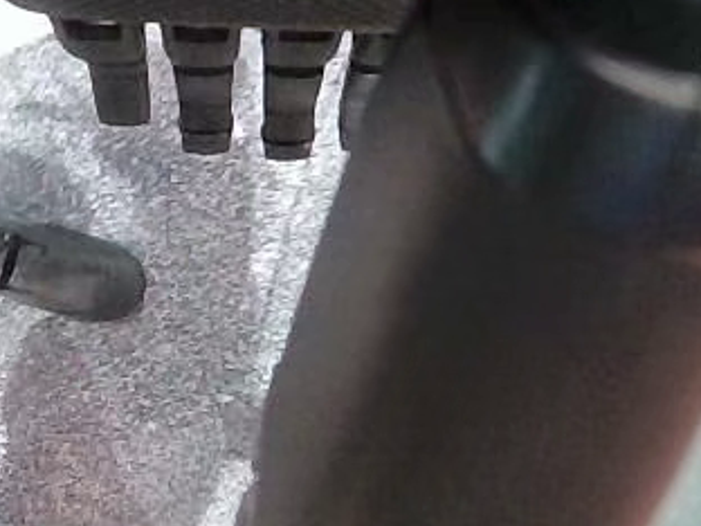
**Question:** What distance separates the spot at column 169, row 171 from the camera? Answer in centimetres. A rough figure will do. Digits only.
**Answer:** 56

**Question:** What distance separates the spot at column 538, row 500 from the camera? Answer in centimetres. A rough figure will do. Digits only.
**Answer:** 7

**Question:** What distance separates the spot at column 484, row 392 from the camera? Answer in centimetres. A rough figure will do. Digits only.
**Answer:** 7

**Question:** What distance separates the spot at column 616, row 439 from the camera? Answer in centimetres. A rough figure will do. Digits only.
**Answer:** 7

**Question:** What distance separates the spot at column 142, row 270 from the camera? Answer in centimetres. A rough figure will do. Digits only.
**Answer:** 56

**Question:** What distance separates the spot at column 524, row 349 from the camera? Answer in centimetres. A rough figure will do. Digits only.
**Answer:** 7

